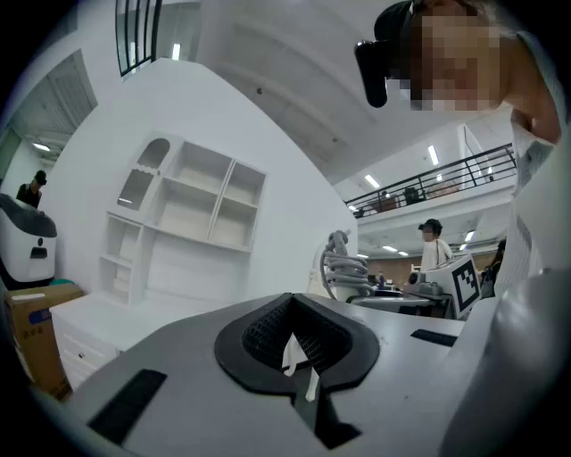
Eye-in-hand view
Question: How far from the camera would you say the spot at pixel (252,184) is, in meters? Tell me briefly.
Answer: From the viewpoint of this photo, the spot at pixel (252,184) is 1.160 meters away.

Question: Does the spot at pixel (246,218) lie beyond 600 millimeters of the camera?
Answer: Yep

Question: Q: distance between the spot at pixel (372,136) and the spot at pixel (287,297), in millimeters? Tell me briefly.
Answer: distance from the spot at pixel (372,136) to the spot at pixel (287,297) is roughly 5460 millimeters

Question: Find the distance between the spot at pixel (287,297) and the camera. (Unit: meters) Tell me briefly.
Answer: The camera is separated from the spot at pixel (287,297) by 0.100 meters.

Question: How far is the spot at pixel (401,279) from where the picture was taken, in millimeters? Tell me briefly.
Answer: The camera is separated from the spot at pixel (401,279) by 5164 millimeters.

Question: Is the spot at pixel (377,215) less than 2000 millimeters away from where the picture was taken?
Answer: Nope

